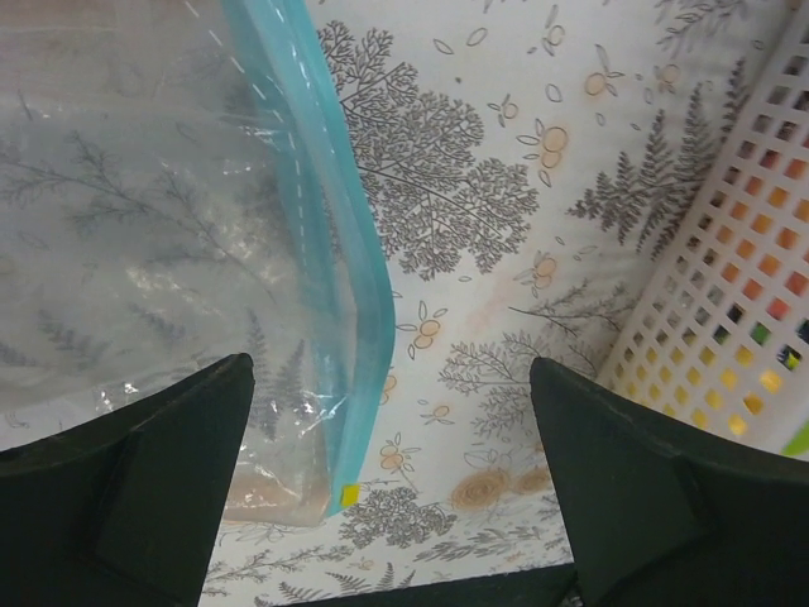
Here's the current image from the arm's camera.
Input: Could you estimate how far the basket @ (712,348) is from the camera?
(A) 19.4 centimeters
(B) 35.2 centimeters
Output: (A) 19.4 centimeters
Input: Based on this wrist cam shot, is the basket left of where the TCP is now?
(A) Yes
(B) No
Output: (B) No
